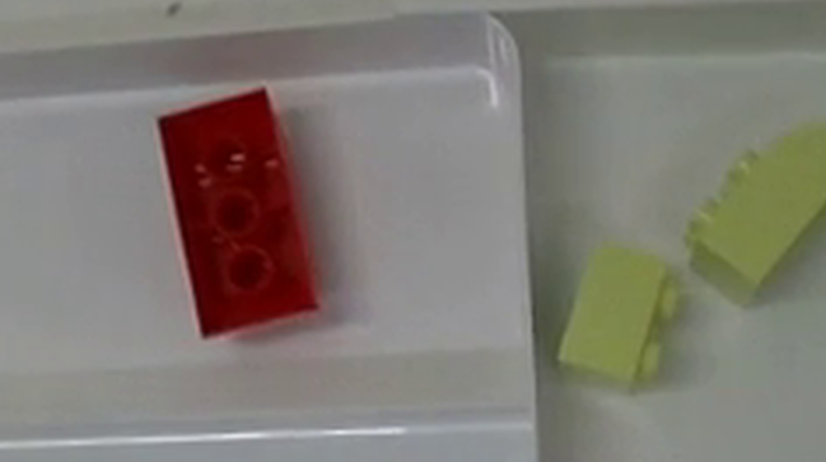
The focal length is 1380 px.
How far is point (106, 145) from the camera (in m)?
0.398
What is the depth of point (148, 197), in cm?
39.3
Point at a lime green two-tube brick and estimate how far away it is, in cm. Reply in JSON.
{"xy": [785, 183], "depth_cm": 33.8}
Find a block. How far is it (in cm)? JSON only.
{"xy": [232, 183], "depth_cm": 36.8}
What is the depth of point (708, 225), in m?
0.339
